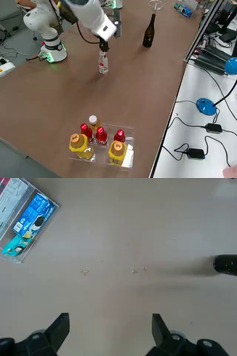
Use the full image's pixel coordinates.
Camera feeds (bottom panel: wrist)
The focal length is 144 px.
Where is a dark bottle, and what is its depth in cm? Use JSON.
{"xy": [226, 265], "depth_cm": 57.6}
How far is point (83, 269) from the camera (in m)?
0.650
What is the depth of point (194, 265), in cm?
65.0
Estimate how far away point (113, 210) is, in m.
0.622
